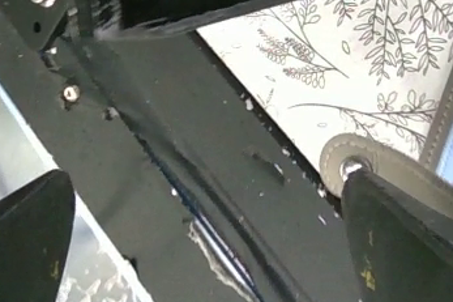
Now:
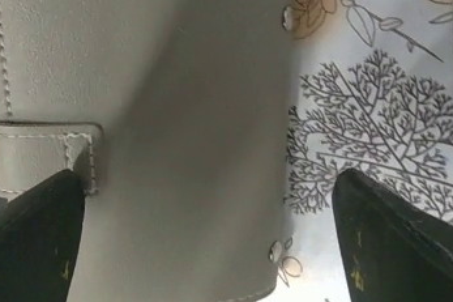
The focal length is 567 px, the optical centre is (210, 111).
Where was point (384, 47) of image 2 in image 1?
out of view
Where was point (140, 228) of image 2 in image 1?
out of view
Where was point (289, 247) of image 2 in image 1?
out of view
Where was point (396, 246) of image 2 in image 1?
on the gripper
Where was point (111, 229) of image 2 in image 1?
out of view
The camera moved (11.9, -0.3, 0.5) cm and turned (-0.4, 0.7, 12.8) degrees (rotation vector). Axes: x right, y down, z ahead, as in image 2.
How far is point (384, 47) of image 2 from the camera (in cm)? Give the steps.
Match in image 1: out of view, so can't triangulate
Depth by eye ≈ 15.4 cm
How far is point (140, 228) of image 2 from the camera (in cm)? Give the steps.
Match in image 1: out of view, so can't triangulate
Depth by eye ≈ 16.0 cm
